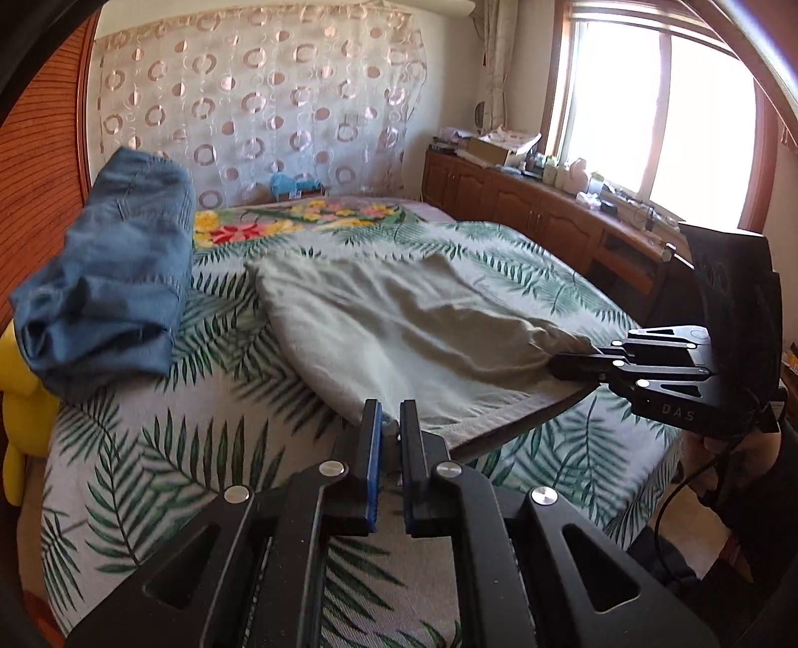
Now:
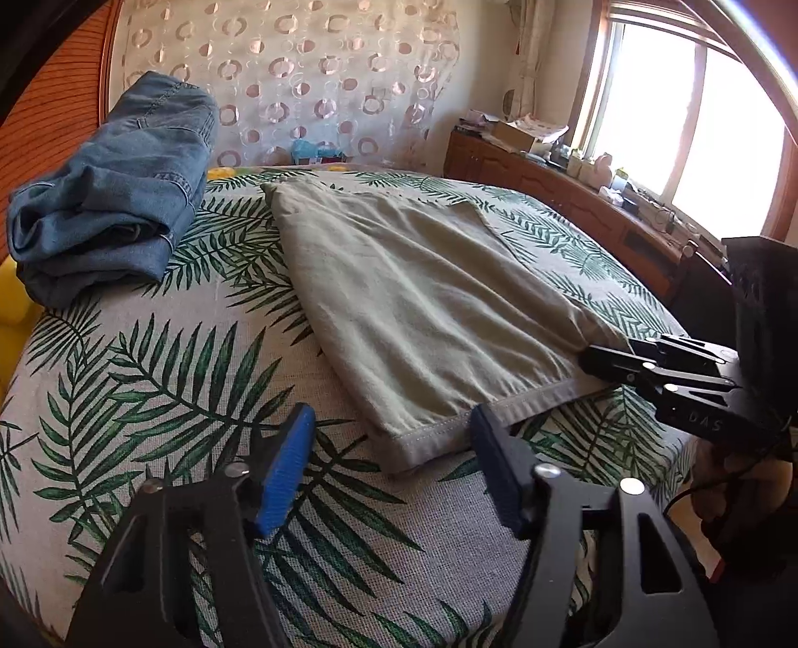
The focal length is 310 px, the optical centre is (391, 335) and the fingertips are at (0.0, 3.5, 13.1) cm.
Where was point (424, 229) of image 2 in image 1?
[397, 296]
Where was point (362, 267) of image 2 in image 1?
[346, 348]
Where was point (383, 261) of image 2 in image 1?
[364, 337]
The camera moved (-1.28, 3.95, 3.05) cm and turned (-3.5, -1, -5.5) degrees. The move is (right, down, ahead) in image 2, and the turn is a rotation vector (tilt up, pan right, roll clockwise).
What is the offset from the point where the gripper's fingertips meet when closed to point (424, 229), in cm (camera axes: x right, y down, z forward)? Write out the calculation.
In image 1: (397, 296)
Lens distortion: too large to triangulate
Estimated depth ≈ 24.5 cm
Right of the camera ≈ 2.7 cm
Down from the camera ≈ -8.8 cm
From the fingertips = (right, down, depth) − fingertips = (2.7, -8.8, 24.5) − (0.0, 3.5, 13.1) = (2.7, -12.3, 11.4) cm
Between the fingers? no
